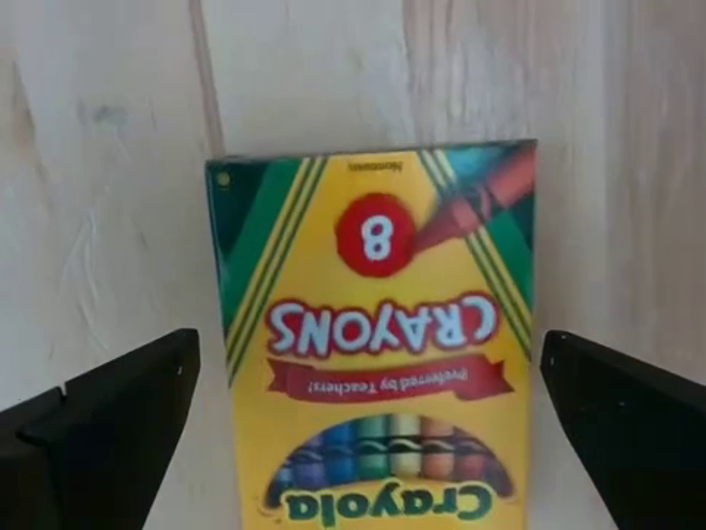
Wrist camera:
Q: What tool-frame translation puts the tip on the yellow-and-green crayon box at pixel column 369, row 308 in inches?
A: left 0.1 / up 0.5 / back 0.1
